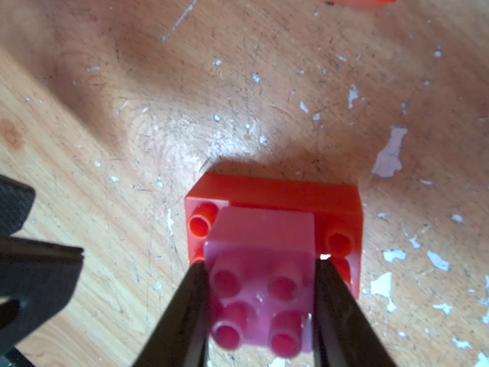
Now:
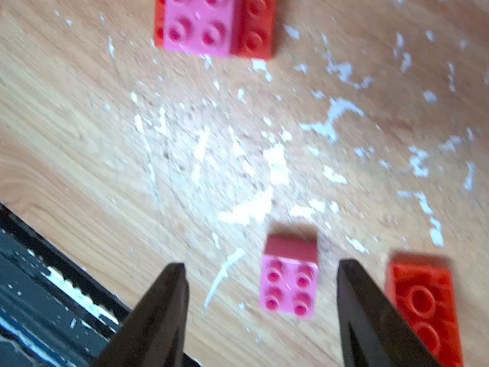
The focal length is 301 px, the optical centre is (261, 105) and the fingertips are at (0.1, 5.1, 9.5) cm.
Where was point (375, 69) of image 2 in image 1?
out of view
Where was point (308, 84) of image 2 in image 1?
[449, 329]
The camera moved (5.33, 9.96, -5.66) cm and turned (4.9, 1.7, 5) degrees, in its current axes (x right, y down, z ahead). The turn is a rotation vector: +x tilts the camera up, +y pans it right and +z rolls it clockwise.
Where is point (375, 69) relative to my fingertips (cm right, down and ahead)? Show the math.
Same point in image 1: out of view, so can't triangulate
Estimated depth ≈ 16.7 cm
Right of the camera = (x − centre x) × depth / focal length = (375 − 261) × 16.7 / 301 = 6.3 cm
Down from the camera = (y − centre y) × depth / focal length = (69 − 105) × 16.7 / 301 = -2.0 cm
Offset = (right, down, depth) − fingertips = (6.3, -2.0, 16.7) − (0.1, 5.1, 9.5) = (6.2, -7.1, 7.2) cm
Between the fingers? no
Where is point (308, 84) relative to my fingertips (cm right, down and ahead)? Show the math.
Same point in image 1: (449, 329)
Lens distortion: small
Without the rotation = (449, 329) rotated by (-4.9, -1.7, -5) degrees = (470, 348)
Shift in y = 348 − 84 = 264 px
Pixels from centre = 348 − 105 = 243 px
Depth = (focal length × move down − pixels from centre × move ahead) / shift = (301 × 9.96 − 243 × (-5.66)) / 264 = (2997.96 − (-1375.38)) / 264 = 4373.34 / 264 = 16.6 cm
Right of the camera = (x − centre x) × depth / focal length = (308 − 261) × 16.6 / 301 = 2.6 cm
Down from the camera = (y − centre y) × depth / focal length = (84 − 105) × 16.6 / 301 = -1.2 cm
Offset = (right, down, depth) − fingertips = (2.6, -1.2, 16.6) − (0.1, 5.1, 9.5) = (2.5, -6.3, 7.1) cm
Between the fingers? no
